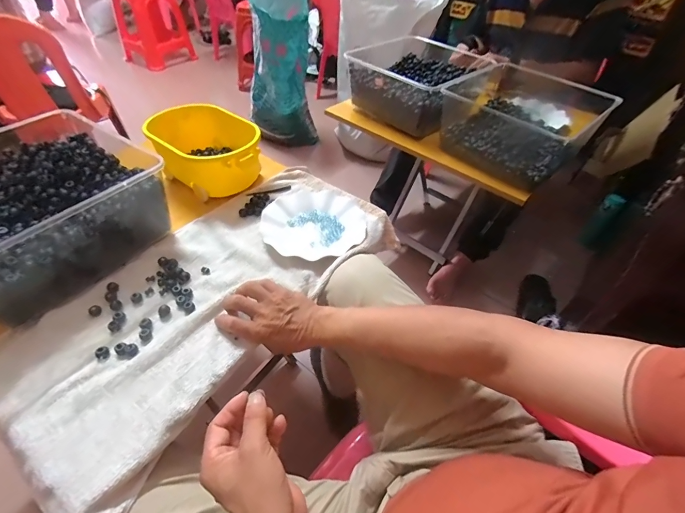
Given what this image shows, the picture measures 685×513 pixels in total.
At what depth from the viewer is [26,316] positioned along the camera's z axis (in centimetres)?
45.8

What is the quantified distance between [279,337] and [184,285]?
0.188 metres

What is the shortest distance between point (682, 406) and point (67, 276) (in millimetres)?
670

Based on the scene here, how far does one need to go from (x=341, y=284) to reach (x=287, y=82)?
1241mm

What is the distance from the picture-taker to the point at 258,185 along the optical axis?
0.747 meters

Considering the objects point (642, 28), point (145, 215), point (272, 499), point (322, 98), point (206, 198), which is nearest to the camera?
point (272, 499)

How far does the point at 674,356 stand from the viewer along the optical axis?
0.258m

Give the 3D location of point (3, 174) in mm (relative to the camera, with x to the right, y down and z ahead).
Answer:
(-555, -135, 568)

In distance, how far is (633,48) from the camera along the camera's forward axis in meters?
1.356

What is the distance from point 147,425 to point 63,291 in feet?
0.796

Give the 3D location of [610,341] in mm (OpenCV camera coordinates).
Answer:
(233, 74, 300)

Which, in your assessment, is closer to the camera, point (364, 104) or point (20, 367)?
point (20, 367)

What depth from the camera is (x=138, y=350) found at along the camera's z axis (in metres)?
0.457

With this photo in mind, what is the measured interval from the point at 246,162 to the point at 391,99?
421 millimetres

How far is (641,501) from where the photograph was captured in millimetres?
198

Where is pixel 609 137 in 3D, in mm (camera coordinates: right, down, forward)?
(1103, -493, 1429)

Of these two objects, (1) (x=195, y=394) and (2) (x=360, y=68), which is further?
(2) (x=360, y=68)

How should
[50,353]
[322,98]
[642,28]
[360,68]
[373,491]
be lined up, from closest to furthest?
[373,491] → [50,353] → [360,68] → [642,28] → [322,98]

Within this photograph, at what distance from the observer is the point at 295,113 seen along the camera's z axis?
154.5 cm

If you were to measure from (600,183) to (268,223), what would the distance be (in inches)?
48.62

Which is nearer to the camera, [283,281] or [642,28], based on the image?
[283,281]

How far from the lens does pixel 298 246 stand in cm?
58.7

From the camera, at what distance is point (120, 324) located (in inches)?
19.11
